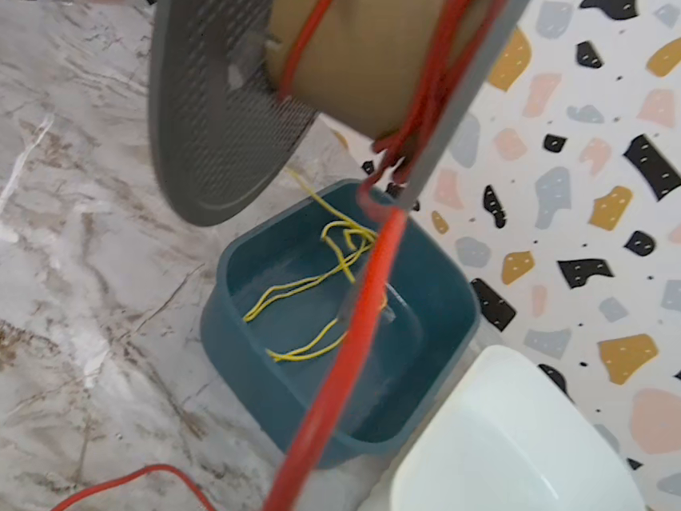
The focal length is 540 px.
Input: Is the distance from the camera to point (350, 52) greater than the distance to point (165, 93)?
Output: yes
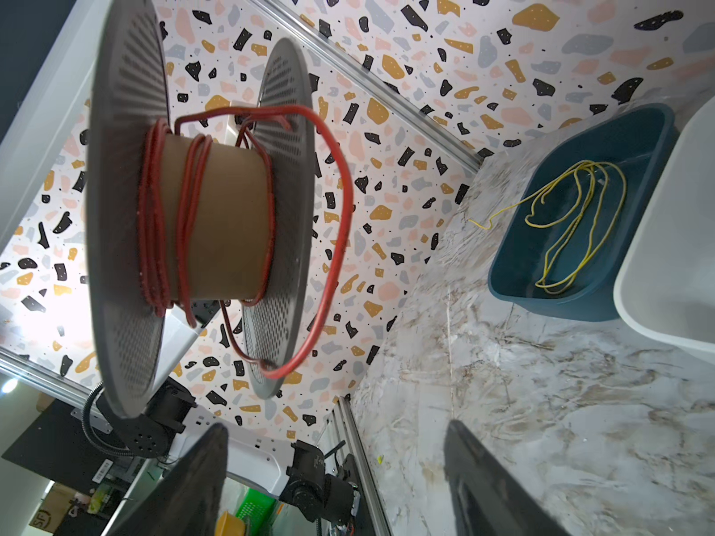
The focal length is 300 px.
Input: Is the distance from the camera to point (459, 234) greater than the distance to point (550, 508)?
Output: yes
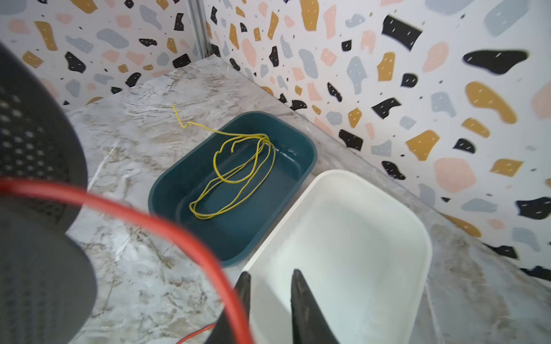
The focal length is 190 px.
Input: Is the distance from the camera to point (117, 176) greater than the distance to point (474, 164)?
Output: yes
